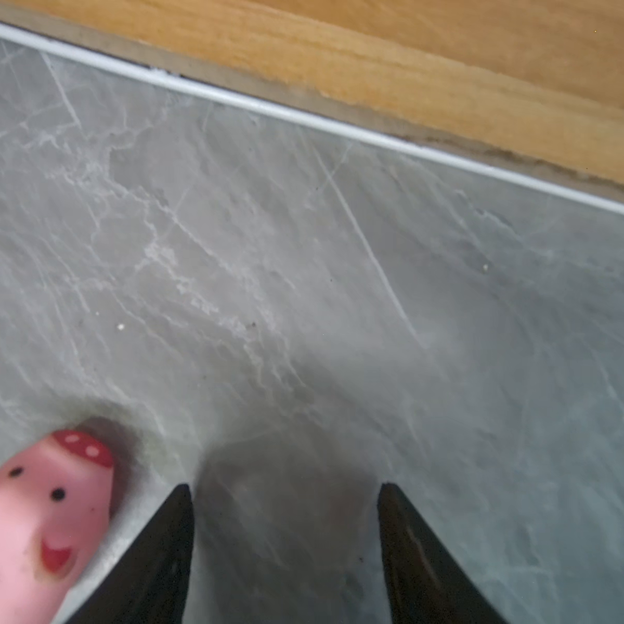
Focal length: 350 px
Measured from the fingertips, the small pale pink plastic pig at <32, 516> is sixty millimetres away.
